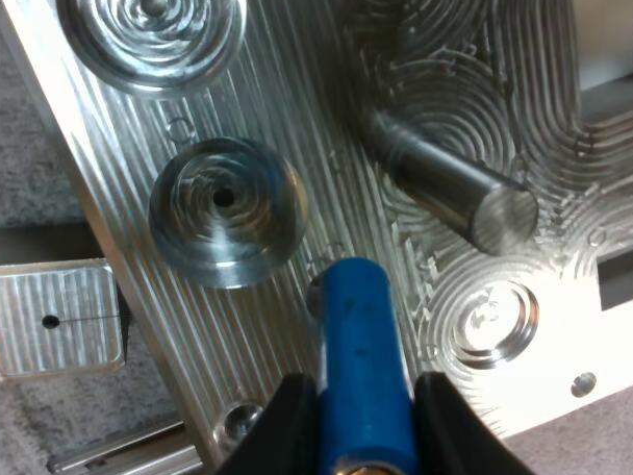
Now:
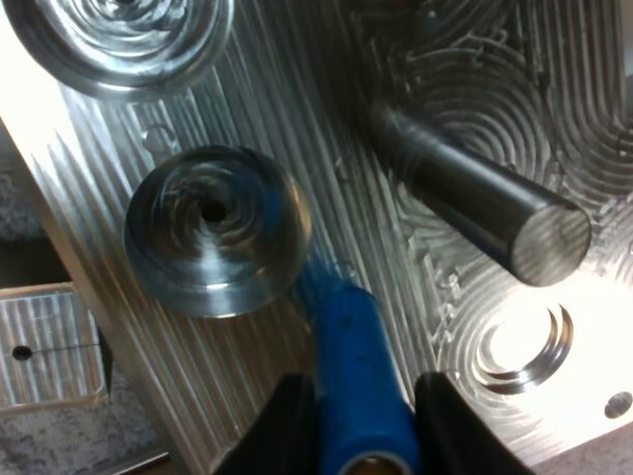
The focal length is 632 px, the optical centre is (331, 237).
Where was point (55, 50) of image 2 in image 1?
[97, 54]
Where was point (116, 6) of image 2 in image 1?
[146, 19]
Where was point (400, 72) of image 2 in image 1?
[385, 78]
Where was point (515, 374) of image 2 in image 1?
[489, 352]
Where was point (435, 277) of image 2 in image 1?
[415, 259]
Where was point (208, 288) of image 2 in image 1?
[217, 264]
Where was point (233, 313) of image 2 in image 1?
[239, 284]
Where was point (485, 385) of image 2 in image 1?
[461, 361]
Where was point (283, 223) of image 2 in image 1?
[283, 207]
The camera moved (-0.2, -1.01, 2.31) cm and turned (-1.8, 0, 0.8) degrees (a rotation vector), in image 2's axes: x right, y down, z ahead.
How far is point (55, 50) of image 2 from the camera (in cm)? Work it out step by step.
Match in image 1: (97, 54)
Lens distortion: small
Without the rotation = (97, 54) rotated by (1.8, 0, -0.8) degrees = (92, 36)
Parallax in x = 92 − 55 = 37 px
Pixels from centre = 92 − 331 = -239 px
Depth = (focal length × move right − pixels from centre × move ahead) / parallax = (632 × (-0.2) − (-239) × 2.31) / 37 = (-126.4 − (-552.09)) / 37 = 425.69 / 37 = 11.5 cm
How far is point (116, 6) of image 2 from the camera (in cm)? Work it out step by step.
Match in image 1: (146, 19)
Lens distortion: small
Without the rotation = (146, 19) rotated by (1.8, 0, -0.8) degrees = (141, -1)
Parallax in x = 141 − 116 = 25 px
Pixels from centre = 141 − 331 = -190 px
Depth = (focal length × move right − pixels from centre × move ahead) / parallax = (632 × (-0.2) − (-190) × 2.31) / 25 = (-126.4 − (-438.9)) / 25 = 312.5 / 25 = 12.5 cm
